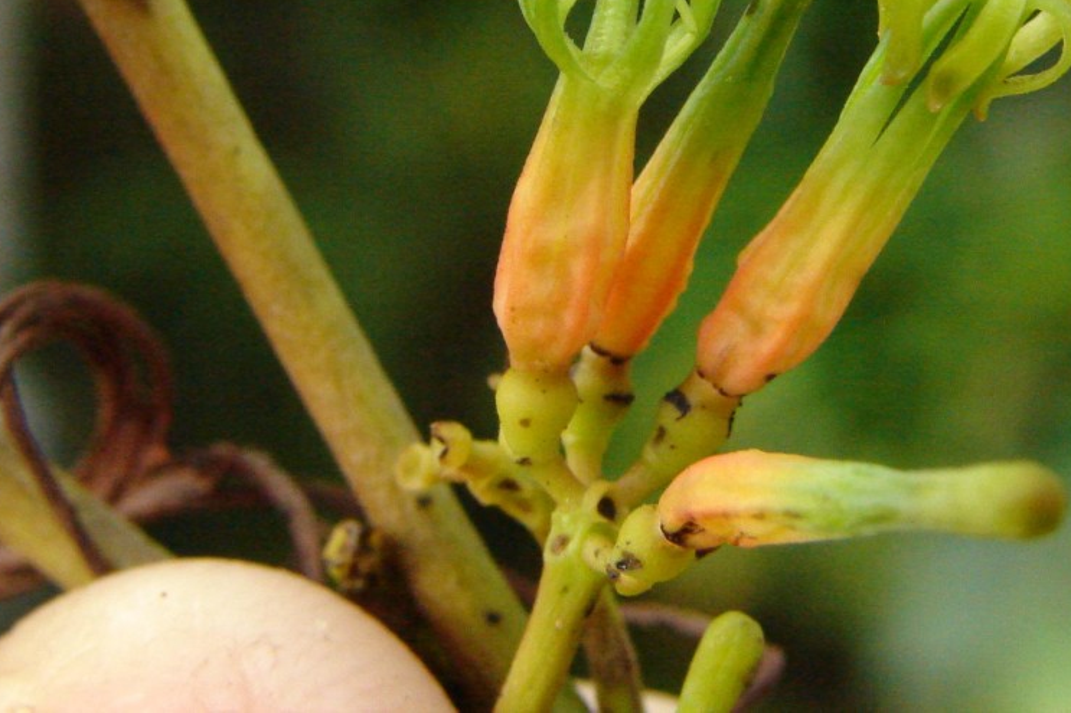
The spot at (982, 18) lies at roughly 4.1 inches from the camera.
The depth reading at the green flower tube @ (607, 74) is 4.1 inches.
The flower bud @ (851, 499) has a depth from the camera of 3.7 inches.
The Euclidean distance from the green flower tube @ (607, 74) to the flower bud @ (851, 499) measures 0.8 inches.
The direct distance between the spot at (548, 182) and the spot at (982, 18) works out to 0.7 inches.
